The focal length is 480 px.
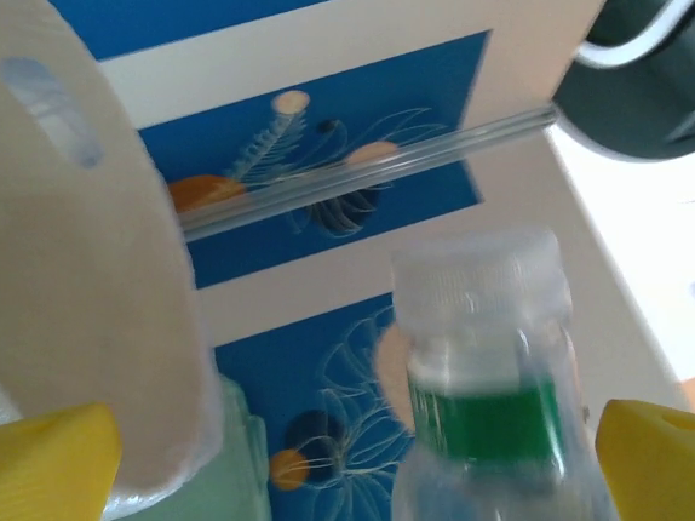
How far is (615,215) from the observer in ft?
7.14

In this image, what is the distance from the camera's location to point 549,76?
83.8cm

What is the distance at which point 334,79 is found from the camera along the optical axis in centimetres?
66.9

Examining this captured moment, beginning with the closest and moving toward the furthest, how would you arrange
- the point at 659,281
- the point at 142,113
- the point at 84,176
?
1. the point at 84,176
2. the point at 142,113
3. the point at 659,281

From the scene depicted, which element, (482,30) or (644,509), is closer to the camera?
(644,509)

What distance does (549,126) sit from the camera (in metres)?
0.94

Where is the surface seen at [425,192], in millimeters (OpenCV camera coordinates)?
(150, -132, 915)

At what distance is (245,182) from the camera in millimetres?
846

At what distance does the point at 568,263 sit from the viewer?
872 mm

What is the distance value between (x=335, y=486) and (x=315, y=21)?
2.218ft

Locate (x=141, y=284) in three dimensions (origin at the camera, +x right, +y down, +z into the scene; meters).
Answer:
(-0.155, 0.018, 0.356)

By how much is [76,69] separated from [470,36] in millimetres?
542

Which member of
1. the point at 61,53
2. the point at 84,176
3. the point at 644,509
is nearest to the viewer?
the point at 644,509

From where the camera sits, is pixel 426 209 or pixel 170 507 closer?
pixel 170 507

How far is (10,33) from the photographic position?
0.924 feet

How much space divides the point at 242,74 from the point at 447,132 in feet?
1.45

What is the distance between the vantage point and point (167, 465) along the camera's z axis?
241 millimetres

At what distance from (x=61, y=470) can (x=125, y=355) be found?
0.27m

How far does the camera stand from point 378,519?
0.75m

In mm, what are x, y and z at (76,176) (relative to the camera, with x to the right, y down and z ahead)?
(-205, -64, 357)

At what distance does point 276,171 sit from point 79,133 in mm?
507

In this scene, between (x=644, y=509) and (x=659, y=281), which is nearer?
(x=644, y=509)

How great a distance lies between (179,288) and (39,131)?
15.0 cm
